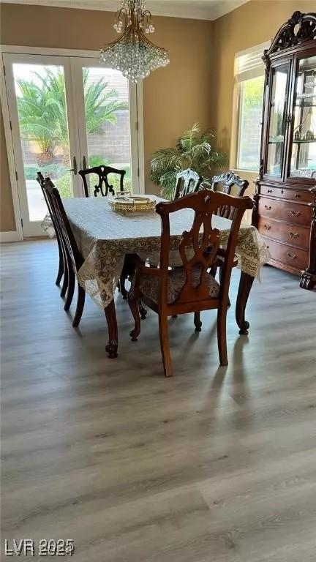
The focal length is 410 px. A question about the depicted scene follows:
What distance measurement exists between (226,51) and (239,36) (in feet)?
1.12

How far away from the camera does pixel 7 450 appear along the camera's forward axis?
68.6 inches

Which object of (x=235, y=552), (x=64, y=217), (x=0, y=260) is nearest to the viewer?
(x=235, y=552)

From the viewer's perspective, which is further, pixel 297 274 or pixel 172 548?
pixel 297 274

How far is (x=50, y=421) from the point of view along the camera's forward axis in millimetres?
1928

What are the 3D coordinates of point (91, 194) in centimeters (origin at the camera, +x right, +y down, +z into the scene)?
(-93, -122, 578)

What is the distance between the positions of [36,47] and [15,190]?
1.75m

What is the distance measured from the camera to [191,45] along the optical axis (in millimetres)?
5605

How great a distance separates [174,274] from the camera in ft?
7.91

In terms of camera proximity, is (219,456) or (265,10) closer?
(219,456)

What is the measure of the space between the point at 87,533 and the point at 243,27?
5422 mm

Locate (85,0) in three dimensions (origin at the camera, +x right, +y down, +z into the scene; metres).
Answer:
(-0.88, -3.38, 4.95)

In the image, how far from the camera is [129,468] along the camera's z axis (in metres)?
1.64

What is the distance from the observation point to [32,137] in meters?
5.31

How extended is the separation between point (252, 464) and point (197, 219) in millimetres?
1113

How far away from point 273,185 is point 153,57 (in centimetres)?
168

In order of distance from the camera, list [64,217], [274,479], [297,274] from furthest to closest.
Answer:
[297,274] → [64,217] → [274,479]

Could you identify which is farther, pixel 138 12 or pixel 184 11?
pixel 184 11

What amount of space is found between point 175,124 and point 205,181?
1.04 m

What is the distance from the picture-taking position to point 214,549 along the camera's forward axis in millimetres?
1301

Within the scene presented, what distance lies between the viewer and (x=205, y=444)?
1765 millimetres

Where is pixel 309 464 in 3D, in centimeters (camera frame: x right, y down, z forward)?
(61, 74, 166)

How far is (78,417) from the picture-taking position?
195 cm
